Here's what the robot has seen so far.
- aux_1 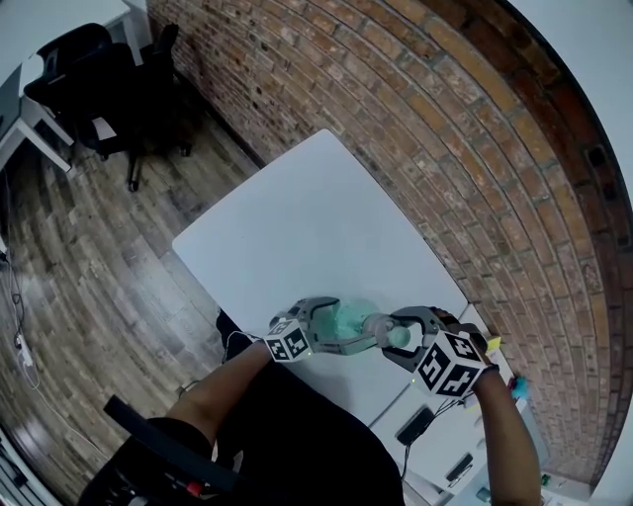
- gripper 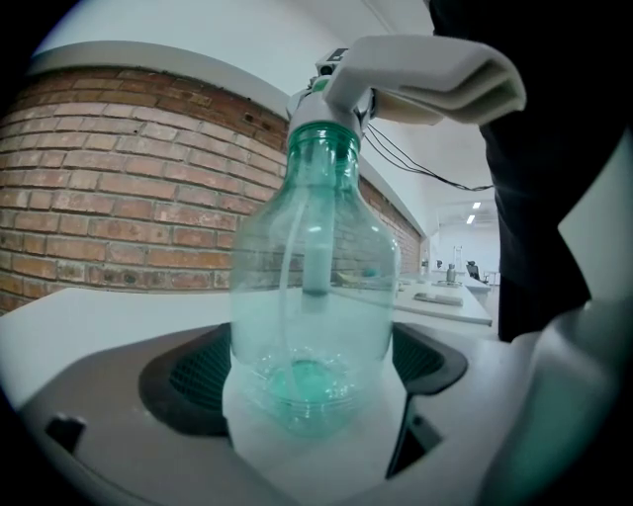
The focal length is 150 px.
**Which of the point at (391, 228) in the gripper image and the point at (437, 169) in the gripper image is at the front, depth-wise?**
point at (391, 228) in the gripper image

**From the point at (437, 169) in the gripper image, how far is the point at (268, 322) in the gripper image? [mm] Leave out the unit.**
3047

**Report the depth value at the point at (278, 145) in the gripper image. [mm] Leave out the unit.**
511

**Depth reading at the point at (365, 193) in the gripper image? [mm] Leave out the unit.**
970

